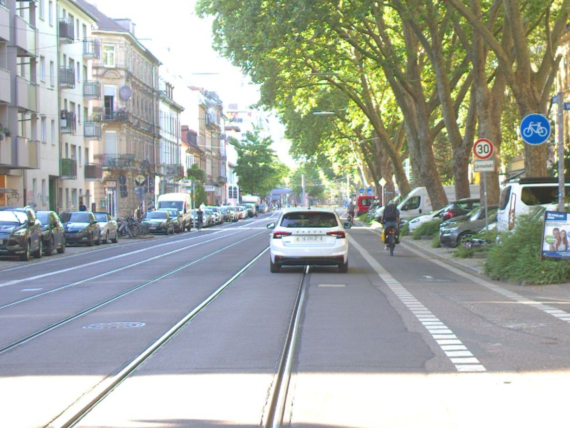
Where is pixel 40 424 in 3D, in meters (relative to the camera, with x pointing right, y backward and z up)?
(-1.69, -11.03, -1.45)

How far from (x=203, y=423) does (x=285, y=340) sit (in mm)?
6613

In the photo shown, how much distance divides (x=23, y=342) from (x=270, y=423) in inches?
292

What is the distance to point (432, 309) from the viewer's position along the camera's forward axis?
896 inches

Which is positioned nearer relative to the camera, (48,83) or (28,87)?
(28,87)

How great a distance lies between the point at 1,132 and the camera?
67.3 metres

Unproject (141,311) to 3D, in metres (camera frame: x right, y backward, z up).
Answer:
(-2.03, -22.59, -1.38)

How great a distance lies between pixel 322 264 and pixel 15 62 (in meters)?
41.3

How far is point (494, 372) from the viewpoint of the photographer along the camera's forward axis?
1421 centimetres

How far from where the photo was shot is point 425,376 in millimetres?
14050

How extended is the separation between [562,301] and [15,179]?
186 ft

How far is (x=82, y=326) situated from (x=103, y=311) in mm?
2673

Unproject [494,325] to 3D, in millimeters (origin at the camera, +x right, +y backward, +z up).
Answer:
(2602, -19719, -1371)

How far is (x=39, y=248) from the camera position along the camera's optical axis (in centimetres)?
4945

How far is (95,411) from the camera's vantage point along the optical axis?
11.8 meters

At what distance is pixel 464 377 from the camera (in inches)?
546

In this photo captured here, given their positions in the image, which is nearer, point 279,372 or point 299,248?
point 279,372

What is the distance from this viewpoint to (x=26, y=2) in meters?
74.6

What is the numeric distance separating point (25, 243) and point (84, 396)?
1458 inches

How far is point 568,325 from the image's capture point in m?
19.2

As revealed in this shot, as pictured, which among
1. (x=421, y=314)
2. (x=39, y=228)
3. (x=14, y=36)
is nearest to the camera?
(x=421, y=314)

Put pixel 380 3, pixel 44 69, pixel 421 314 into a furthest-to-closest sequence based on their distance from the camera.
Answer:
pixel 44 69 > pixel 380 3 > pixel 421 314

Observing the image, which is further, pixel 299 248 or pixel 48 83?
pixel 48 83
